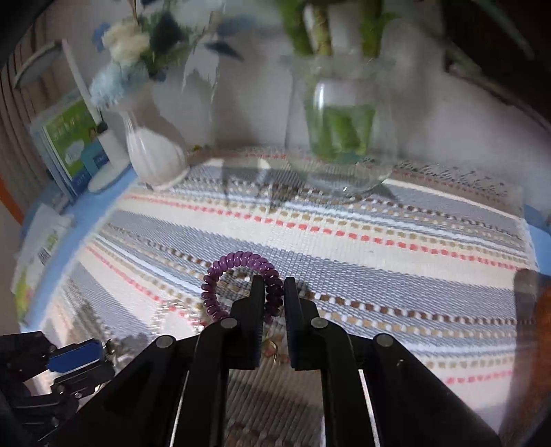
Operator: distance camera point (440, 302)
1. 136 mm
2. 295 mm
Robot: 1
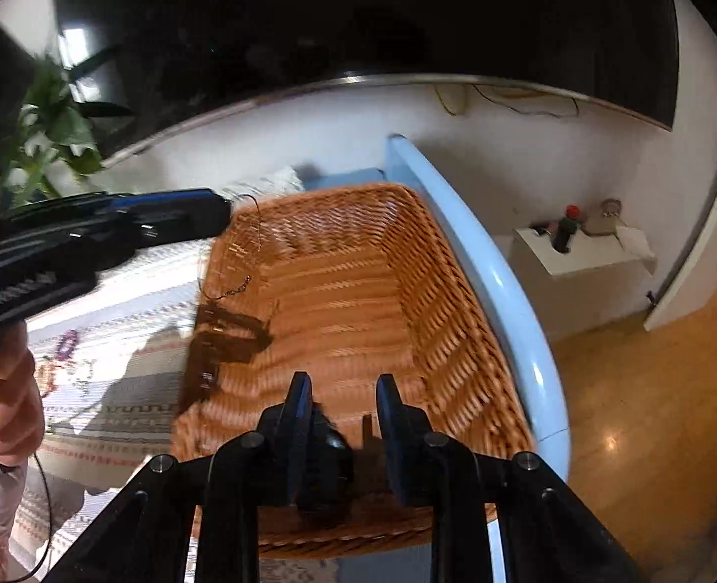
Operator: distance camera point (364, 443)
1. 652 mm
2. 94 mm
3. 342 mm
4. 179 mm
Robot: 4
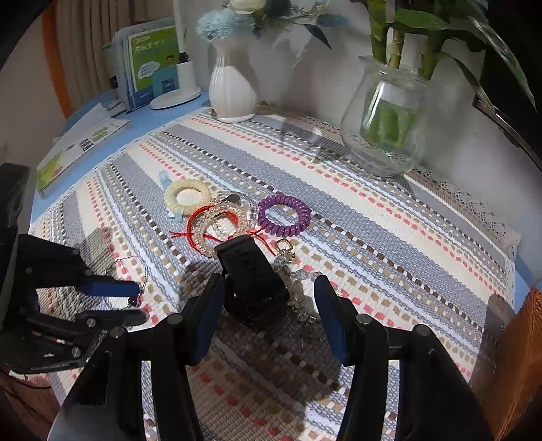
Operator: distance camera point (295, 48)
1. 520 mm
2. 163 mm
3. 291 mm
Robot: 3
